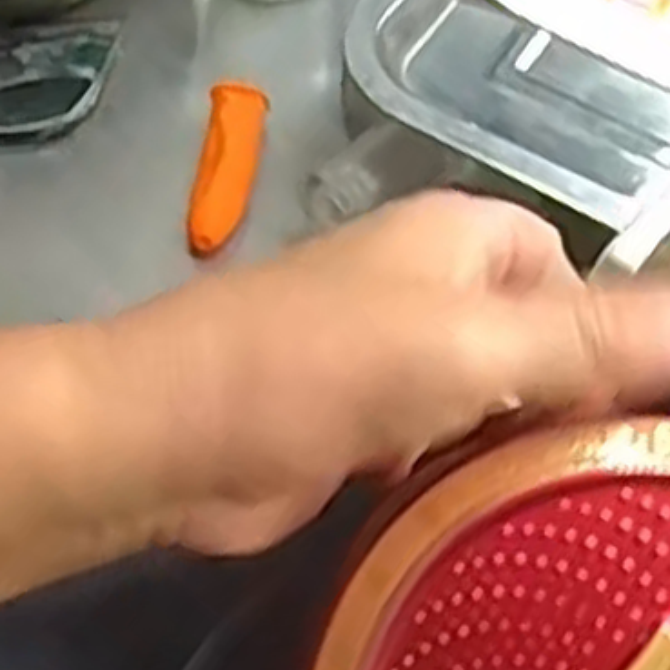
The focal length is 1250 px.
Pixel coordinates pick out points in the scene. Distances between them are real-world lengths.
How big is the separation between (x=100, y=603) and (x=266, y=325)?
0.389 ft

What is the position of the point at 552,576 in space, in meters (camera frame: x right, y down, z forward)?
(0.041, 0.045, 0.243)

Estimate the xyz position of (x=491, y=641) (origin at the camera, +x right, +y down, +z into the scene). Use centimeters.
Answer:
(2.9, 5.8, 24.1)

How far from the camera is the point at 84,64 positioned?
0.476m

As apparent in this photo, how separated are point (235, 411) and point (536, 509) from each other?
0.207 feet

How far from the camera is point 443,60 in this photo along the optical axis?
426 mm

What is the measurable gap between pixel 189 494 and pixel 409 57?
232mm

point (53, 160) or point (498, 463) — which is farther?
point (53, 160)

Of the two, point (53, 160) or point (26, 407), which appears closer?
point (26, 407)

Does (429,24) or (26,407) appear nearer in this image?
(26,407)

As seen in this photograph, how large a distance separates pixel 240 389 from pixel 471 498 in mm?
54

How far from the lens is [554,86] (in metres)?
0.428

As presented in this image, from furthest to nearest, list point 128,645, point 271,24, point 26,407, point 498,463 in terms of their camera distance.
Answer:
point 271,24, point 128,645, point 498,463, point 26,407

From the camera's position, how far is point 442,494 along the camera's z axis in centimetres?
25.0

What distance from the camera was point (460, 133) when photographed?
0.393 meters

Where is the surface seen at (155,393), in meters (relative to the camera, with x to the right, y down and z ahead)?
(-0.033, 0.011, 0.227)

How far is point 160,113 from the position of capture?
47.6cm

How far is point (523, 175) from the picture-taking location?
0.385 metres

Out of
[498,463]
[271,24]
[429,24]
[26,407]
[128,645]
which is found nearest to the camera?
[26,407]

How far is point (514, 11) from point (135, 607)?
24.9cm

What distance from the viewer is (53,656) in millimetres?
313

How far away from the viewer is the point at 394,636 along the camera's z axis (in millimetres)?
243

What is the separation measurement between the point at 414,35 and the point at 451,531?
0.230 meters
